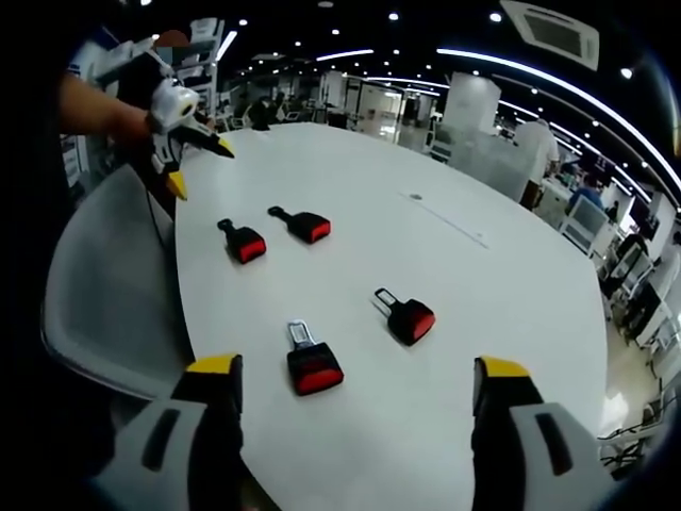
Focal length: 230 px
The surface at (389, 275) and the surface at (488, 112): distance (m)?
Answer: 5.277
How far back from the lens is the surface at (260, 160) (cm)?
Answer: 76.0
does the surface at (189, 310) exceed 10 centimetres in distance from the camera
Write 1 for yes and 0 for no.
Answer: 1
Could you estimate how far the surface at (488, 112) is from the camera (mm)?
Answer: 3326
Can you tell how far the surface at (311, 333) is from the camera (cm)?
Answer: 25.6
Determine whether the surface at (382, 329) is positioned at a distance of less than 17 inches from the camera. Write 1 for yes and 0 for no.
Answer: 1
